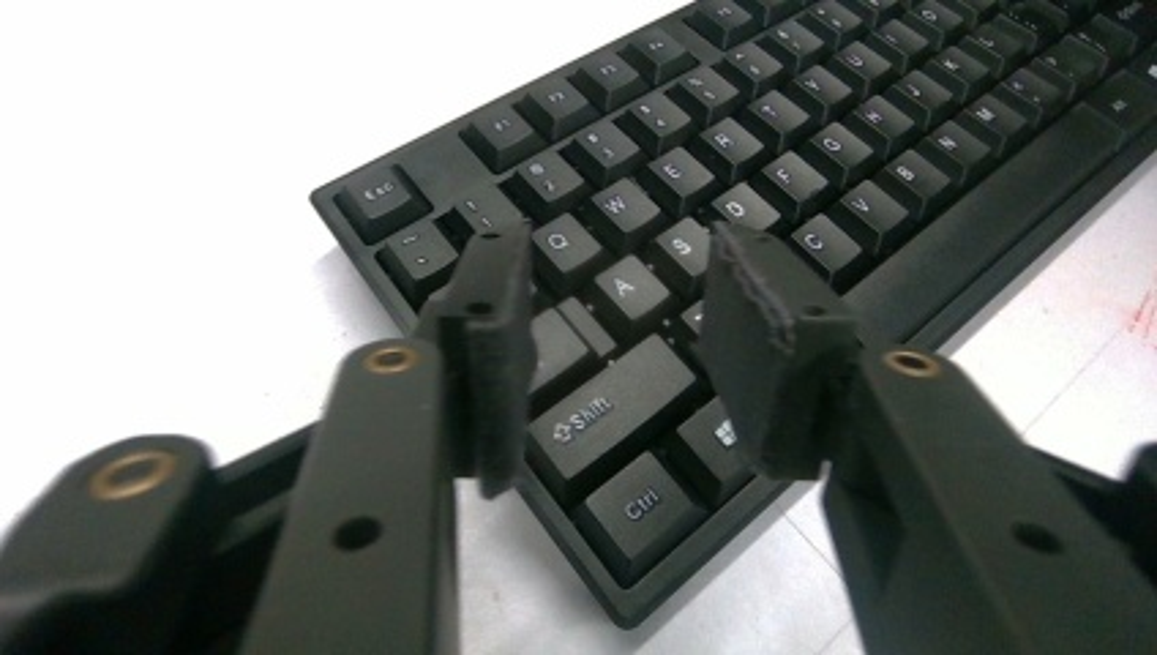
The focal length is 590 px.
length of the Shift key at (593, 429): 38 mm
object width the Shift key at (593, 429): 18 mm
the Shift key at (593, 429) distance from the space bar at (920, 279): 89 mm
